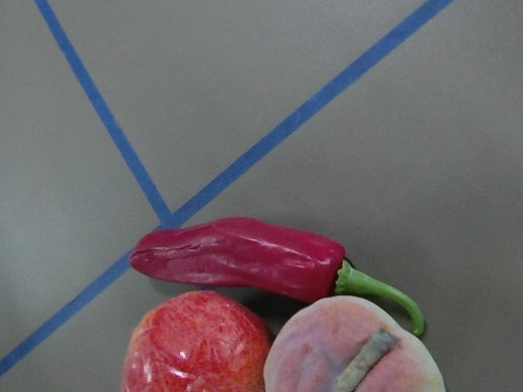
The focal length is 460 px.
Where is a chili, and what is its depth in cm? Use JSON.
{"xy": [239, 257], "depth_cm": 24.5}
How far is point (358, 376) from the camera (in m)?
0.19
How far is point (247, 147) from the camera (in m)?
0.29
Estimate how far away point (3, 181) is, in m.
0.36
